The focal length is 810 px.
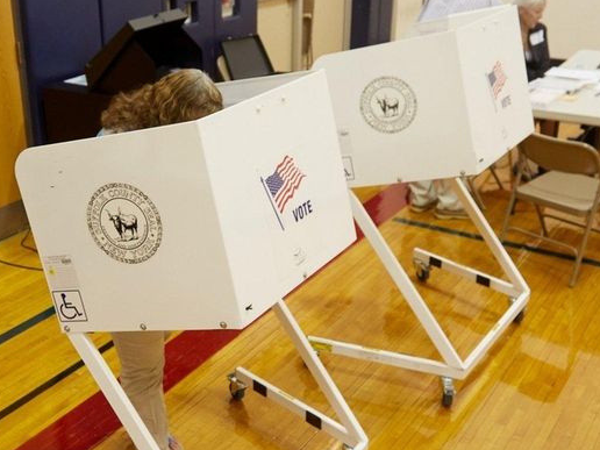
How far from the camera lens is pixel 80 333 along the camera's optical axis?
2.23 meters

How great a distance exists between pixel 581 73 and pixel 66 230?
414 centimetres

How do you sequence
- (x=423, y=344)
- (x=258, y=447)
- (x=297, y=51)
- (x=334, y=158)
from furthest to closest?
(x=297, y=51), (x=423, y=344), (x=258, y=447), (x=334, y=158)

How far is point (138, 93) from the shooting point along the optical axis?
7.27ft

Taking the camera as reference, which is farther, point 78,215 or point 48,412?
point 48,412

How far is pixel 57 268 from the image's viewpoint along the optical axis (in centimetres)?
215

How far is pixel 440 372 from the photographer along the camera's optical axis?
3.17m

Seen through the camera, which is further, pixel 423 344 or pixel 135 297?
pixel 423 344

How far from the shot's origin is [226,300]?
201 centimetres

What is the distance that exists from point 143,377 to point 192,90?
0.96m

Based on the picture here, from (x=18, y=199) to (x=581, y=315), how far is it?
9.93 feet

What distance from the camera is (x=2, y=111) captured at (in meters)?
4.26

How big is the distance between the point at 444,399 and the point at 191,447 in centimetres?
97

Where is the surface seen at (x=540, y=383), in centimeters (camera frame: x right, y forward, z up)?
(99, 328, -65)

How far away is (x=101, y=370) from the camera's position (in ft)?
7.37

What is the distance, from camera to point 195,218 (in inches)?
76.6

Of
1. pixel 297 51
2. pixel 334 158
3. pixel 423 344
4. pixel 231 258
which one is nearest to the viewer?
pixel 231 258

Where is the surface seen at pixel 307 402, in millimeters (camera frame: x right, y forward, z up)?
(30, 3169, -695)

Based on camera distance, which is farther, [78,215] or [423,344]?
[423,344]

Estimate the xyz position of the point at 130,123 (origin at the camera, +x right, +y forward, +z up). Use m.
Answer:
(-0.45, 2.18, 0.27)

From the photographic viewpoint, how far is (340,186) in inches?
95.1

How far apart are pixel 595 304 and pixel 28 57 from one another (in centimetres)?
314

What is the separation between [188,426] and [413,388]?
899mm
